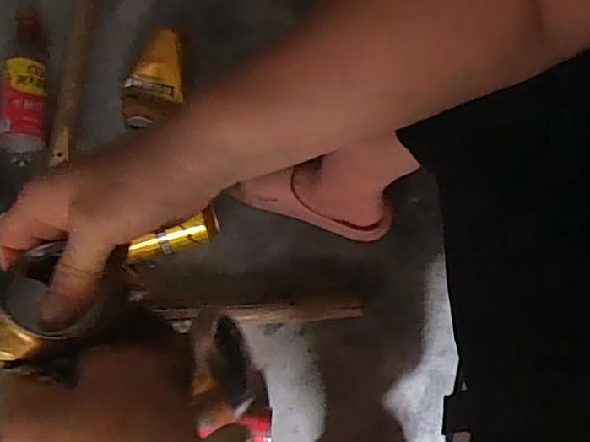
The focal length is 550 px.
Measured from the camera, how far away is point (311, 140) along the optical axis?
28.1 cm

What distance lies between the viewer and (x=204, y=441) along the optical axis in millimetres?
222

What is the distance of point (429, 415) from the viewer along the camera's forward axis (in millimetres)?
733

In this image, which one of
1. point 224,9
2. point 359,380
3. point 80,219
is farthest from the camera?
point 224,9

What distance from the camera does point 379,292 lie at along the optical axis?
77.9cm

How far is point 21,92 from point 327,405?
615 millimetres

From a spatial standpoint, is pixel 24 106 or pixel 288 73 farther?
pixel 24 106

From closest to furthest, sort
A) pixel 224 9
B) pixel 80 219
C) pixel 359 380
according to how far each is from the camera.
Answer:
1. pixel 80 219
2. pixel 359 380
3. pixel 224 9

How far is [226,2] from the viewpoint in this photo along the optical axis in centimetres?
93.2

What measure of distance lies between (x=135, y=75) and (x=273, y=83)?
0.604 meters

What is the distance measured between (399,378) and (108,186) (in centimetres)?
59.5

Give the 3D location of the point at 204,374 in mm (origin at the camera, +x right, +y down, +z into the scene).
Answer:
(-47, 79, 282)

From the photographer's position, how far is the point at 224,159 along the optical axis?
26.8cm

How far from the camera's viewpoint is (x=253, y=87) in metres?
0.260

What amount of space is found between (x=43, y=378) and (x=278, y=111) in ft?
0.568

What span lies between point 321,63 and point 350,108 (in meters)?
0.027

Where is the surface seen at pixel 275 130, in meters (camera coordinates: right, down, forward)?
(-0.010, -0.045, 0.269)

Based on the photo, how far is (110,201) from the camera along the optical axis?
25.0 centimetres

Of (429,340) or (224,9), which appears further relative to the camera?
(224,9)

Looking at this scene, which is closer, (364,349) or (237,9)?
(364,349)

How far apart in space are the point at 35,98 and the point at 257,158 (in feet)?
2.077

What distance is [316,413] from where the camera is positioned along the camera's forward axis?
72.8 cm

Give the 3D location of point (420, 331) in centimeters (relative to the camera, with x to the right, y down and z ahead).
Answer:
(17.5, 15.3, 76.4)
